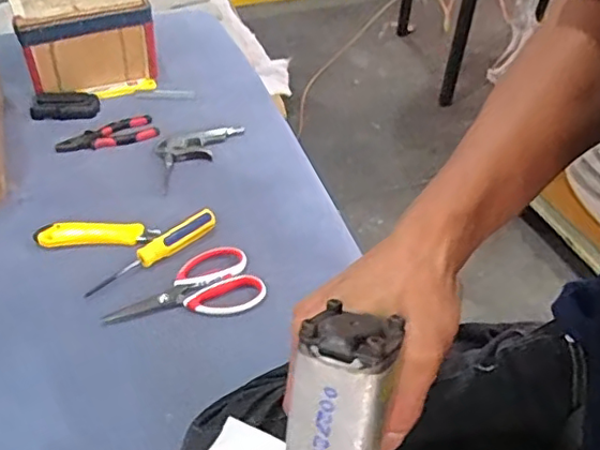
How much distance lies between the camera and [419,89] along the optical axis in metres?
2.63

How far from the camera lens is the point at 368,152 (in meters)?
2.29

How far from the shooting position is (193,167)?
915mm

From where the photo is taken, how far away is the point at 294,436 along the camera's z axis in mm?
286

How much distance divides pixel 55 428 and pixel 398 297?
42.4cm

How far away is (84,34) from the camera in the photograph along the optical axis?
1.01m

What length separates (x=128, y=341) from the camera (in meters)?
0.66

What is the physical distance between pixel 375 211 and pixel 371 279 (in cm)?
171.7

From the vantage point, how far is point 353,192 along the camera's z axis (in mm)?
2135

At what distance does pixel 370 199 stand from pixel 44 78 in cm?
127.6

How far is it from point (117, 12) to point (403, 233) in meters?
0.83

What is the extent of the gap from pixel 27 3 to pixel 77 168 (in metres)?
0.32

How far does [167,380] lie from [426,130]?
1.93 meters

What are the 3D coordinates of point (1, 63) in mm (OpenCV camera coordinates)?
(-520, -277, 1068)

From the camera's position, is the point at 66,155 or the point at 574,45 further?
the point at 66,155

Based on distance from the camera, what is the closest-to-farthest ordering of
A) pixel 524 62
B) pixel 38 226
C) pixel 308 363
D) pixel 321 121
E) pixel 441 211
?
1. pixel 308 363
2. pixel 441 211
3. pixel 524 62
4. pixel 38 226
5. pixel 321 121

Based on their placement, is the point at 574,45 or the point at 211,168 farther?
the point at 211,168

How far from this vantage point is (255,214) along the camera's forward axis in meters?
0.84

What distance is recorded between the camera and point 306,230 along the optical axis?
0.82 meters

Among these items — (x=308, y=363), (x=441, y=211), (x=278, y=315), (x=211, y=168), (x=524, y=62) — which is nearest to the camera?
(x=308, y=363)

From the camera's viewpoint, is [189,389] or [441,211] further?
[189,389]

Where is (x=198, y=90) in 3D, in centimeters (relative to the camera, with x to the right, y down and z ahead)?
(-17.5, -22.0, 107.1)

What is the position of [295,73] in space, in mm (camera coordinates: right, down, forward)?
(-37, -623, 2766)
